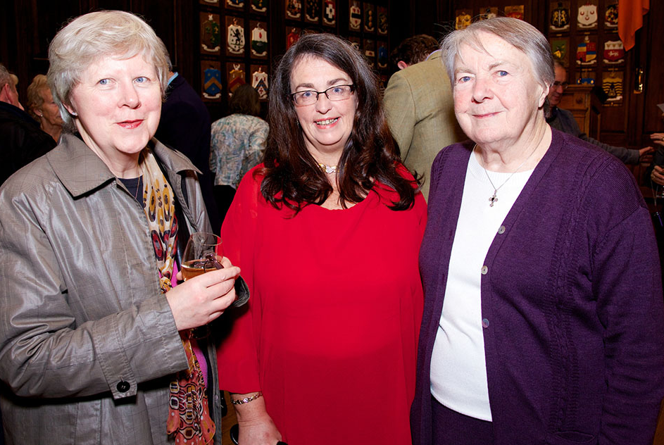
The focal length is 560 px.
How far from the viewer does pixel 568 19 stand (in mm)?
8564

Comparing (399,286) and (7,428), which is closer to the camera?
(7,428)

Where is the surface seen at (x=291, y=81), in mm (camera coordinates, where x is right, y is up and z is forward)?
(-135, 467, 1860)

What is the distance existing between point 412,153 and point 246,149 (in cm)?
243

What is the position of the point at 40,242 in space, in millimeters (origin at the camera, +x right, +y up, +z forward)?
(-670, -46, 1287)

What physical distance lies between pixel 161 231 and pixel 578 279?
3.66 ft

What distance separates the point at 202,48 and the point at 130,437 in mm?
5550

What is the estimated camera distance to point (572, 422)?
1411 mm

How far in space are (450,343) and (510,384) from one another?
201mm

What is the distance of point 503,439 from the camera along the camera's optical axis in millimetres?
1483

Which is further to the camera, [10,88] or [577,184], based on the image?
[10,88]

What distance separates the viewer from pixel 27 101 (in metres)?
4.48

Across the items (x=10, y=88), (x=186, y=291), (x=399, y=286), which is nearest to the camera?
(x=186, y=291)

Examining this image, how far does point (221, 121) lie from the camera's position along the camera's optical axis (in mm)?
5113

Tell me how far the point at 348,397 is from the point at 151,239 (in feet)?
2.43

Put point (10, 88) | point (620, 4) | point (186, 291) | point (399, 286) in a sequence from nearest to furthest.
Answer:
point (186, 291), point (399, 286), point (10, 88), point (620, 4)

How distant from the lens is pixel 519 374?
1446 millimetres

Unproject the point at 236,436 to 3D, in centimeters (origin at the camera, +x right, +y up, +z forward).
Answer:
(-30, -68, 177)

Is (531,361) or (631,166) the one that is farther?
(631,166)

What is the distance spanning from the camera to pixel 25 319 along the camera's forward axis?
125cm

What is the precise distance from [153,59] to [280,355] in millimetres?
923

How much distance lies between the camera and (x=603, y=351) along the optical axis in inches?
55.4

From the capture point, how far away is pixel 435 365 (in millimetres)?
1631
